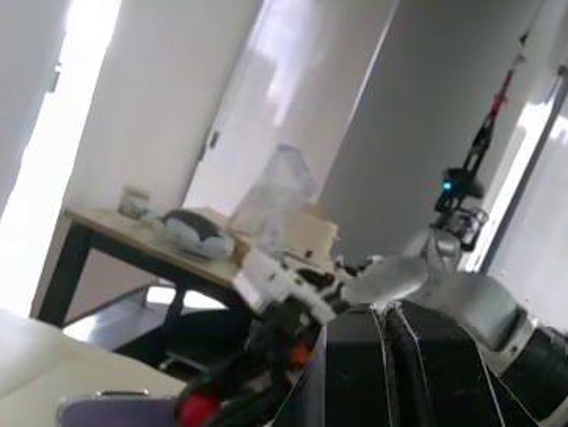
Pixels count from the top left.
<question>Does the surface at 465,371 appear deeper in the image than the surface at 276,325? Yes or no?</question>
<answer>No</answer>
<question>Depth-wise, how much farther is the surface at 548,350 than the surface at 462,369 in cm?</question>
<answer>29.3</answer>
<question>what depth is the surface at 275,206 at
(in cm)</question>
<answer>151.1</answer>
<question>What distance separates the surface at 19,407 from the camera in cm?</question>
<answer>53.5</answer>
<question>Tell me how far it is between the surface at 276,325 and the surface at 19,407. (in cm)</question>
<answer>30.0</answer>
